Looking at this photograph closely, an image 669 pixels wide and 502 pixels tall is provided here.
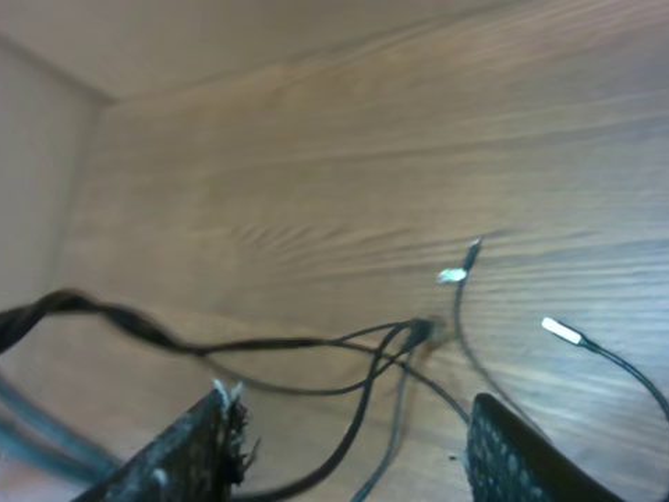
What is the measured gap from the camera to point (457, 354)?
410mm

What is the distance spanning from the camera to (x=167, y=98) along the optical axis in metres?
0.818

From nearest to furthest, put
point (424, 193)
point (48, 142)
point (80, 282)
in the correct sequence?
point (424, 193), point (80, 282), point (48, 142)

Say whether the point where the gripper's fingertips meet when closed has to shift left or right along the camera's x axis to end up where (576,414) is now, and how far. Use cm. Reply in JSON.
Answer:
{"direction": "right", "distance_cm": 18.5}

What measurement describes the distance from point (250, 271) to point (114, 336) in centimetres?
29.0

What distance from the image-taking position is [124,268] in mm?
754

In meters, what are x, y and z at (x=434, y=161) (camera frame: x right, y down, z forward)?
(0.107, -0.096, 0.475)

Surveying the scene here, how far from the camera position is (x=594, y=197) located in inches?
14.76

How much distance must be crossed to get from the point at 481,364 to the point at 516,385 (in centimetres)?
3.4

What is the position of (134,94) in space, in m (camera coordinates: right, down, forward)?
(-0.378, -0.298, 0.877)

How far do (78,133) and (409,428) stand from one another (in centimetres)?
87.1

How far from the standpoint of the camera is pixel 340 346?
0.483 m

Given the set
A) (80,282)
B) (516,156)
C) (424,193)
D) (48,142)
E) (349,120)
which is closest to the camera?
(516,156)

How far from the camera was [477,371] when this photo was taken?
396mm

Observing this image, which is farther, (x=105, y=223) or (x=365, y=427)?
(x=105, y=223)

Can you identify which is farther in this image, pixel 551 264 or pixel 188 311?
pixel 188 311

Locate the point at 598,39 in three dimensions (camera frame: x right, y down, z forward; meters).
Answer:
(0.248, -0.198, 0.406)

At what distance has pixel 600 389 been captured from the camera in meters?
0.339

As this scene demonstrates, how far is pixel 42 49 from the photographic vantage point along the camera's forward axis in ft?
2.587

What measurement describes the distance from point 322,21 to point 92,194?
574 millimetres

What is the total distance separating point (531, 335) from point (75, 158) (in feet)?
3.005

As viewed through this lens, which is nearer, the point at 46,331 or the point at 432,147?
the point at 432,147

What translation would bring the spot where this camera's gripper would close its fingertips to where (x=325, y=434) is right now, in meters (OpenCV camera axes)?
(-0.014, 0.155, 0.373)

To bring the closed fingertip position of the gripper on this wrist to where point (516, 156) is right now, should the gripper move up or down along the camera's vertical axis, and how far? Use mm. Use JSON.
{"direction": "up", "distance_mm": 125}

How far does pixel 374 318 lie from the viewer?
46.9 cm

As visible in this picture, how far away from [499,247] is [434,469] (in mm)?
208

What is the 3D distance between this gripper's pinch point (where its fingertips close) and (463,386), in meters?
0.336
